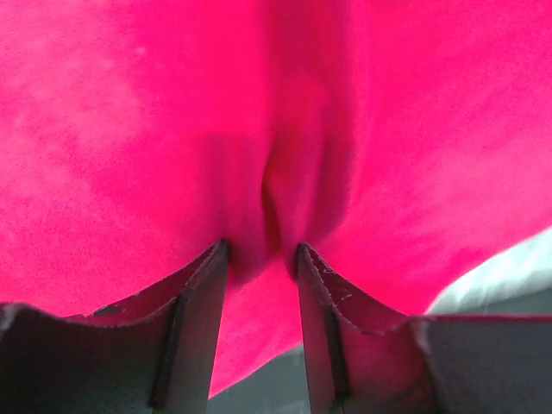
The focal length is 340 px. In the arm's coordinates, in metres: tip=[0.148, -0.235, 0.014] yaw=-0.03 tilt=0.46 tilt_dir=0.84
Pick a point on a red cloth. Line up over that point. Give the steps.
Red cloth: at (376, 131)
Where the gripper would land: (259, 245)
Error right in the image ≈ 0.049 m
Error up in the image ≈ 0.049 m
Image right, in the arm's axes = (cos(yaw), sin(yaw)) = (cos(-0.03), sin(-0.03)) = (1.000, -0.030)
Image up, in the arm's axes = (-sin(yaw), cos(yaw)) = (0.030, 1.000)
Move = error right × image right + error up × image up = 0.049 × (1.000, -0.030) + 0.049 × (0.030, 1.000) = (0.050, 0.048) m
Target = tip + move = (0.148, -0.235) + (0.050, 0.048) = (0.198, -0.187) m
Distance to move = √(0.050² + 0.048²) = 0.069 m
Lined up before moving (within 0.02 m)? 0.069 ≥ 0.02, so no
